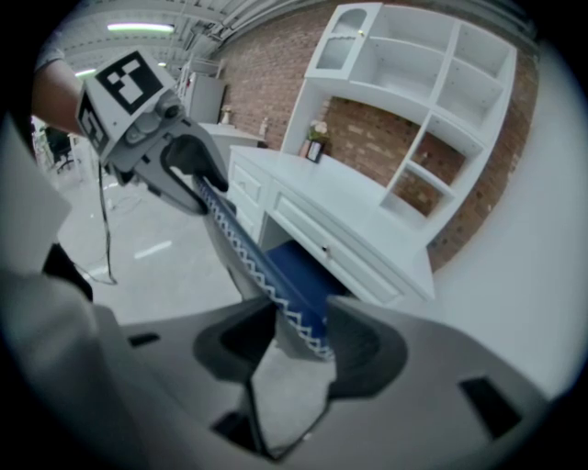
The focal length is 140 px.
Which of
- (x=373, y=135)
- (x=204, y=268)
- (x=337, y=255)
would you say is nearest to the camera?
(x=337, y=255)

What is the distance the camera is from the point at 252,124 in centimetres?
141.3

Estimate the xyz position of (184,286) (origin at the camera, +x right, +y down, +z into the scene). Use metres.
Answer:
(-0.720, 0.356, 0.682)

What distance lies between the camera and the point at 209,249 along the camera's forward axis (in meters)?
0.955

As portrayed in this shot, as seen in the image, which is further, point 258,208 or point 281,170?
point 258,208

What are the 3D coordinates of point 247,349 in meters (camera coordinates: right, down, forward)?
(-0.033, 0.077, 0.070)

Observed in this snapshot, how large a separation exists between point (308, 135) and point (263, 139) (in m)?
0.666

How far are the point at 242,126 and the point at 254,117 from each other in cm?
29.8

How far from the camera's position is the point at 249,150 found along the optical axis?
26.37 inches

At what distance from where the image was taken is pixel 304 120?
2.655 feet

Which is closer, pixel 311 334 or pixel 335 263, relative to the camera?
pixel 311 334

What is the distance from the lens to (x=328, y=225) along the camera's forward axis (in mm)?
392

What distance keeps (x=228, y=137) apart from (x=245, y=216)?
0.909 meters

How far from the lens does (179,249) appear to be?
0.841 meters

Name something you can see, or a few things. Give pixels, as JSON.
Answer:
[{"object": "red brick wall", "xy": [277, 65]}]

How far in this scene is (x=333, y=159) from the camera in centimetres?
96.0

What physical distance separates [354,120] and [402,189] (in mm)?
576

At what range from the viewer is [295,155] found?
947 mm
